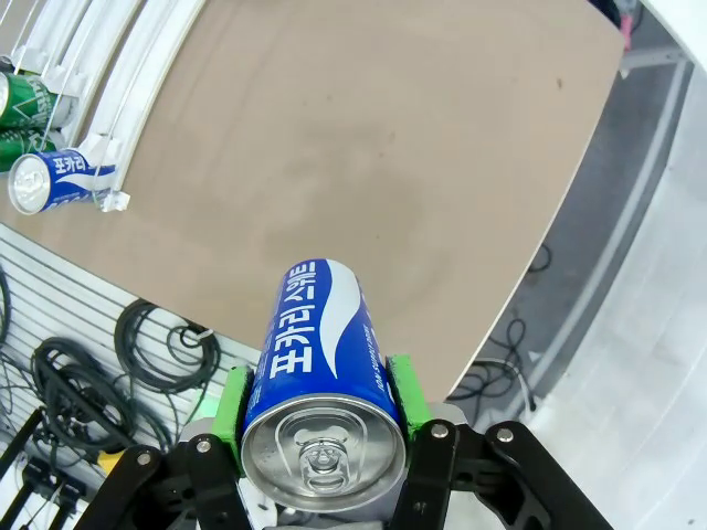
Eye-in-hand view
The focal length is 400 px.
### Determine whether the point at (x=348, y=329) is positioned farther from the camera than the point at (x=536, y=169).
No.

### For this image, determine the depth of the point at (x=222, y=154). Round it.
40 centimeters.

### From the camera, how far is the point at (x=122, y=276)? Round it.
42 centimeters.

